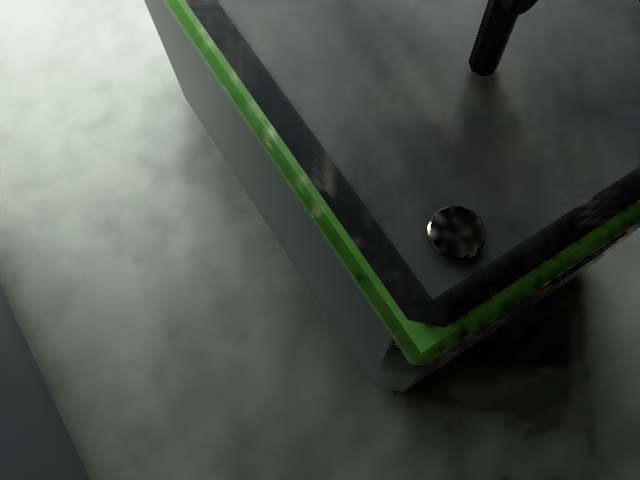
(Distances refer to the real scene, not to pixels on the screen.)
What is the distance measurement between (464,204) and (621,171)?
5.2 cm

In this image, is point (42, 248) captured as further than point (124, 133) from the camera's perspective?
No

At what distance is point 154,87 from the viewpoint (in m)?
0.41

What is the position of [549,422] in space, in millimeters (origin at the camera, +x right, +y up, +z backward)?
(125, -99, -328)

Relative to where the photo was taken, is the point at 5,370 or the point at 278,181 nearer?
the point at 278,181

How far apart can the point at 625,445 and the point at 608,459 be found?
0.01 meters

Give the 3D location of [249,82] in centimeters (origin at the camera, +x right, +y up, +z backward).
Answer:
(-2.5, 5.6, -21.5)

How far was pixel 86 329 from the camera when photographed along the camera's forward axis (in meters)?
0.35

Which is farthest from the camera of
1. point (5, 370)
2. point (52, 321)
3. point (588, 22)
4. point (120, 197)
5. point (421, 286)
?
point (120, 197)

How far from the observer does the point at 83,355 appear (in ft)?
1.14

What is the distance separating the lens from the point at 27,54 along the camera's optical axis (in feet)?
1.39

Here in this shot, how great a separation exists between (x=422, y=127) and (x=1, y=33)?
0.36 meters

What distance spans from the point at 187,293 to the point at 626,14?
262mm

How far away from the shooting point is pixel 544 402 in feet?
1.09

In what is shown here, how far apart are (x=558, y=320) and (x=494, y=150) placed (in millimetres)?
187

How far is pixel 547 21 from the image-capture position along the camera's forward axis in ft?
0.70

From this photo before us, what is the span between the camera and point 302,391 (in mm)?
337

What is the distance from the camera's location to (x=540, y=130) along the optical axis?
198 millimetres

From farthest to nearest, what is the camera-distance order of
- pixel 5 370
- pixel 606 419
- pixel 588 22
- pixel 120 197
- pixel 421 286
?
pixel 120 197
pixel 606 419
pixel 5 370
pixel 588 22
pixel 421 286

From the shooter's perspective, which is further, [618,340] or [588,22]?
[618,340]

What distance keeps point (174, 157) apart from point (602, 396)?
292mm

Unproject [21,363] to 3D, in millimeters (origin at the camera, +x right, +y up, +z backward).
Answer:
(-156, -64, -315)

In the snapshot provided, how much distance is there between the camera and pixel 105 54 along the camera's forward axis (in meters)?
0.42
